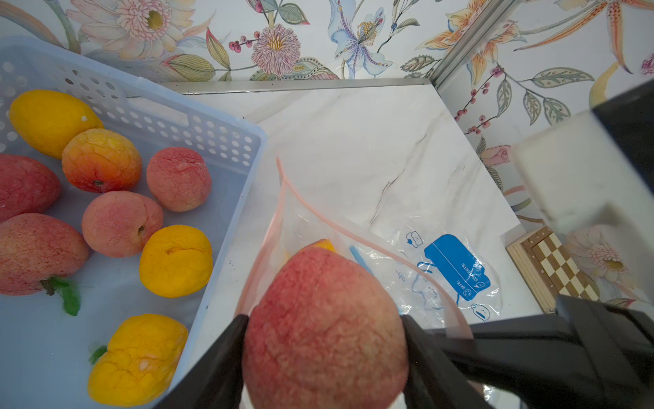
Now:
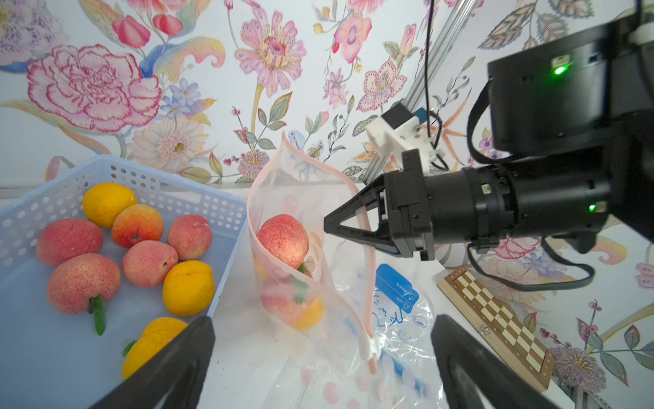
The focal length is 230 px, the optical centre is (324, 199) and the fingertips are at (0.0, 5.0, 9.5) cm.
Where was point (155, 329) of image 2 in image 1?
[122, 345]
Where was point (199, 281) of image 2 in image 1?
[185, 264]
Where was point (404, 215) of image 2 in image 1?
out of view
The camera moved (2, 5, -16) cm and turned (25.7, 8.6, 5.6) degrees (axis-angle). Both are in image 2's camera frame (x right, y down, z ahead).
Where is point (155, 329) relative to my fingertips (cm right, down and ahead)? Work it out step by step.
Same point in image 1: (122, 345)
Lens distortion: small
Corrected for the turn = (122, 345) rotated by (-25.7, -8.6, -5.6) degrees = (-115, 712)
Shift in y = 712 − 329 = 383 px
Pixels from centre = 712 − 199 = 513 px
Depth = (focal length × move down − pixels from centre × move ahead) / shift = (230 × 5 − 513 × (-16)) / 383 = (1150 − (-8208)) / 383 = 9358 / 383 = 24.4 cm
Right of the camera ≈ -17.9 cm
Down from the camera ≈ 13.0 cm
Offset = (right, down, depth) − fingertips = (-17.9, 13.0, 24.4) − (0.0, 5.0, 9.5) = (-17.9, 8.0, 14.9) cm
If I closed now, would that point be between the fingertips? no
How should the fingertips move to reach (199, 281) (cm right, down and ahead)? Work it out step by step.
Same point in image 1: (185, 264)
Lens distortion: small
Corrected for the turn = (185, 264) rotated by (-25.7, -8.6, -5.6) degrees = (90, 449)
Shift in y = 449 − 281 = 168 px
Pixels from centre = 449 − 199 = 250 px
Depth = (focal length × move down − pixels from centre × move ahead) / shift = (230 × 5 − 250 × (-16)) / 168 = (1150 − (-4000)) / 168 = 5150 / 168 = 30.7 cm
Right of the camera ≈ -16.7 cm
Down from the camera ≈ 10.3 cm
Offset = (right, down, depth) − fingertips = (-16.7, 10.3, 30.7) − (0.0, 5.0, 9.5) = (-16.7, 5.3, 21.2) cm
If I closed now, would that point be between the fingertips? no
